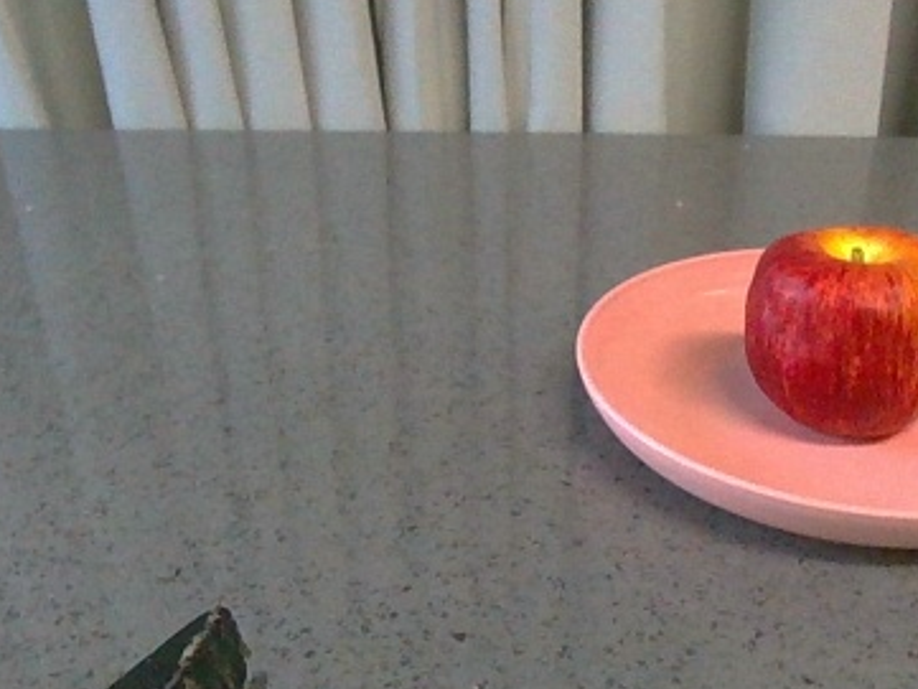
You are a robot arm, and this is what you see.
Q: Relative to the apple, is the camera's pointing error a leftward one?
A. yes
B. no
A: A. yes
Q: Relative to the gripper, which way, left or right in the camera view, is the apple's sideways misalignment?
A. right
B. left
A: A. right
